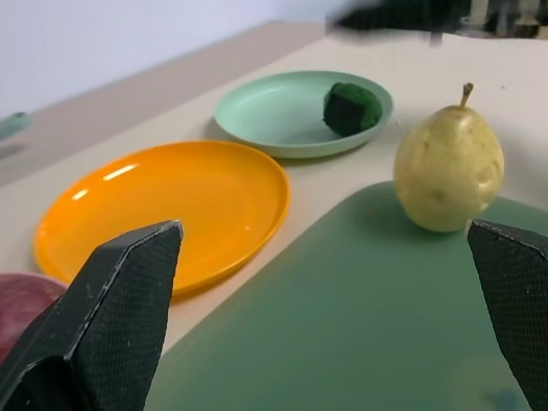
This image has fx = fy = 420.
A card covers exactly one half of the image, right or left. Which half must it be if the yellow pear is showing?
left
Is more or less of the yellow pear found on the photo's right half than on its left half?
more
